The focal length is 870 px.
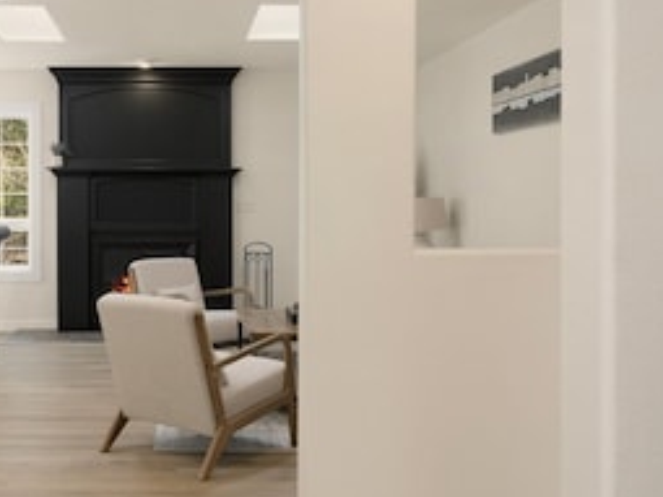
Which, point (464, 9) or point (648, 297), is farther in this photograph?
point (464, 9)

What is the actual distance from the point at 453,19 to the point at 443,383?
339 centimetres

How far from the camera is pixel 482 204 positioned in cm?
665

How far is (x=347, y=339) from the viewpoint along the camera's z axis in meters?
2.81

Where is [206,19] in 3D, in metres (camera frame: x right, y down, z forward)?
(-0.90, -1.64, 6.09)

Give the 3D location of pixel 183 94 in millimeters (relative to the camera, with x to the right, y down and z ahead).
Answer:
(-1435, -1475, 8147)

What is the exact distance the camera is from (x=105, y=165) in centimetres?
799

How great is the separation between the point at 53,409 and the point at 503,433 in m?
3.07

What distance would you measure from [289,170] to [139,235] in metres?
1.61

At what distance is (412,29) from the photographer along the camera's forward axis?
9.08 feet

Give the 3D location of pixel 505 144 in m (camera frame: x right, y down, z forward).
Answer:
(1.16, -0.72, 6.19)

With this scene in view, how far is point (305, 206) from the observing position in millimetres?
2789

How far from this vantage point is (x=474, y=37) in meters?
6.29

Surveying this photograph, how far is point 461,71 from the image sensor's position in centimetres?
672

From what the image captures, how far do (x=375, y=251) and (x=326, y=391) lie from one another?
47 cm

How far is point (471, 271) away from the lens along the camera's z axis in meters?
2.87

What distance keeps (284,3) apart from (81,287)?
3.68 meters

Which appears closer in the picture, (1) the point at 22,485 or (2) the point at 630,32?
(2) the point at 630,32

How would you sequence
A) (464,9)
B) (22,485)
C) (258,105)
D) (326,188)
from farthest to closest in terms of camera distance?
(258,105) → (464,9) → (22,485) → (326,188)

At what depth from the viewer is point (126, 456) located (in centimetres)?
417

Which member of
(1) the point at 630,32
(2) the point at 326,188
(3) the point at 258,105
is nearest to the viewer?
(1) the point at 630,32

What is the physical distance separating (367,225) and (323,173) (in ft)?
0.71

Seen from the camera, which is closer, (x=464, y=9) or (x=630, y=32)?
(x=630, y=32)
